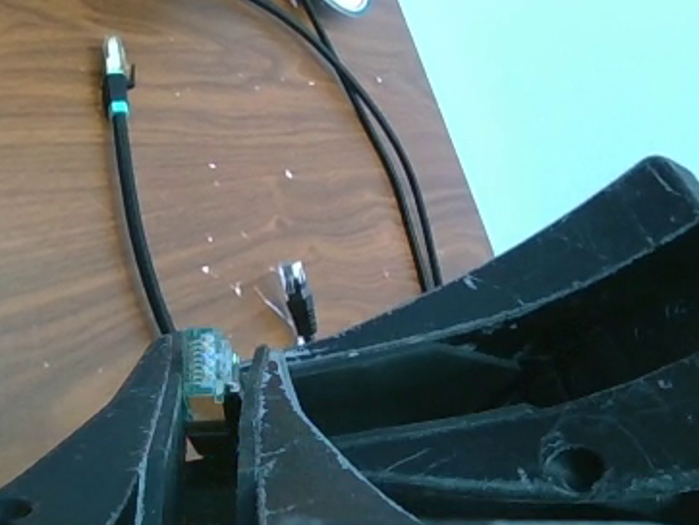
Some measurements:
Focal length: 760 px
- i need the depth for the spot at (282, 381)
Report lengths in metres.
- Roughly 0.117 metres.
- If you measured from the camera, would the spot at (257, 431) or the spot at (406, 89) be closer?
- The spot at (257, 431) is nearer the lens.
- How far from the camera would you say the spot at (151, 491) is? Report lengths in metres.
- 0.088 metres, roughly.
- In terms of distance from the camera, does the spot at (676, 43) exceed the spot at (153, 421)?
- yes
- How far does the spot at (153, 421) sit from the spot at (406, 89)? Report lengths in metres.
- About 0.686 metres.
